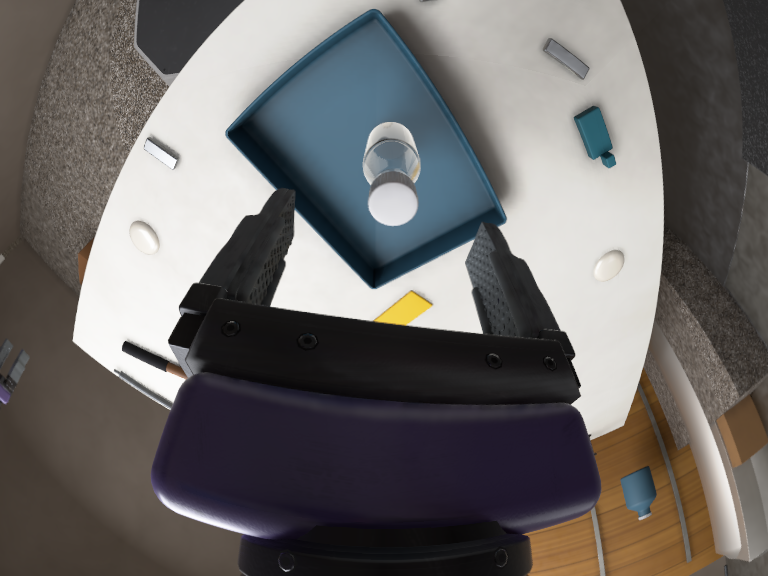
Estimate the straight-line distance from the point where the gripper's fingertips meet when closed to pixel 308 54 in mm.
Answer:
152

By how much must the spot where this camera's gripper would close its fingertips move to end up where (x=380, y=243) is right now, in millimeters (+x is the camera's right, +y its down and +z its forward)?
(-5, -17, 170)

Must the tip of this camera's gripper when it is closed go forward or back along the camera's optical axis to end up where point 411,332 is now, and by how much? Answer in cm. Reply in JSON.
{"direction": "back", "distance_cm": 8.1}

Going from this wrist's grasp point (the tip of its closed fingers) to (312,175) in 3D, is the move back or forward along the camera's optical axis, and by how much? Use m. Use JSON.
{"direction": "forward", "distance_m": 0.116}

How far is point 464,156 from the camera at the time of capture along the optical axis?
252 mm

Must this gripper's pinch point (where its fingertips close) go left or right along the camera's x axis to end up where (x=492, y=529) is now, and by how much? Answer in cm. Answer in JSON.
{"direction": "right", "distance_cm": 1.7}

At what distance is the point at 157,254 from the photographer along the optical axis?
0.329 meters

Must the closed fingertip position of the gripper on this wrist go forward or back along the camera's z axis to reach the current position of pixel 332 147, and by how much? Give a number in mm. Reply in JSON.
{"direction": "forward", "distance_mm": 98}

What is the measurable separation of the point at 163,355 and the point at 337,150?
22.14 inches

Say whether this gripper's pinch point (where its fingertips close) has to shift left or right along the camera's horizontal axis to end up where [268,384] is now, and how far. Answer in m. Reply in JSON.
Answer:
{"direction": "left", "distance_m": 0.024}

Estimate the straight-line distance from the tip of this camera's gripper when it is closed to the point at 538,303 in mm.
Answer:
83

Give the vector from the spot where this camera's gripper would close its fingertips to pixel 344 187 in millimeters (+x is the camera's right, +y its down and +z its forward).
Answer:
(-39, -66, 126)

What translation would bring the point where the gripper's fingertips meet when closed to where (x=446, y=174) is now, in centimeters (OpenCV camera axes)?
(5.8, -7.6, 11.5)

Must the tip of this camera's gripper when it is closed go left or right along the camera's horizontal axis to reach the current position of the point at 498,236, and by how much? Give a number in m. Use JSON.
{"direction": "right", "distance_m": 0.054}

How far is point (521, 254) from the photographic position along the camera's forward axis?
0.330m

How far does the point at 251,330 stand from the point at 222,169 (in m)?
0.274

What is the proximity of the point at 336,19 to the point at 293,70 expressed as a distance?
0.198 feet

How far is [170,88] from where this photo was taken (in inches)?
7.60

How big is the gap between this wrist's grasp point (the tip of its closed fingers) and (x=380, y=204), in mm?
12

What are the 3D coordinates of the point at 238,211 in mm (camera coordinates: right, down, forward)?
(-159, -84, 294)
